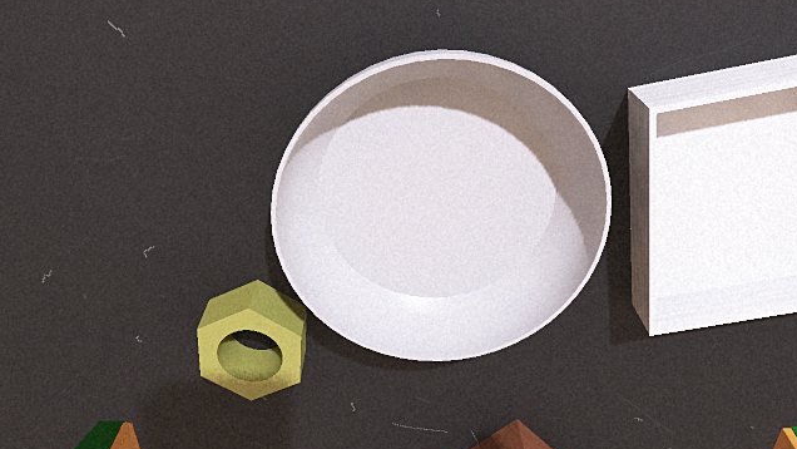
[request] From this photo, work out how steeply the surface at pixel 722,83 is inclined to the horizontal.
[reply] 90°
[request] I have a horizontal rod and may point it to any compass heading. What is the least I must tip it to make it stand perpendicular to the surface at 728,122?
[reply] 90°
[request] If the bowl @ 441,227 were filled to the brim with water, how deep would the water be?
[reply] 1.9 centimeters
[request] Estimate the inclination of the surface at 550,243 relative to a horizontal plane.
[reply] 44°
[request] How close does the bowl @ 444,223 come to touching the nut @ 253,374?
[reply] 1.5 centimeters
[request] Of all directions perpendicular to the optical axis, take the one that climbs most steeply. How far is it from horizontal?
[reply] 27°
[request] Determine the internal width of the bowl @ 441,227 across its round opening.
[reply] 8.9 centimeters
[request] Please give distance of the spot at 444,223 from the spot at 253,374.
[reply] 8.1 centimeters
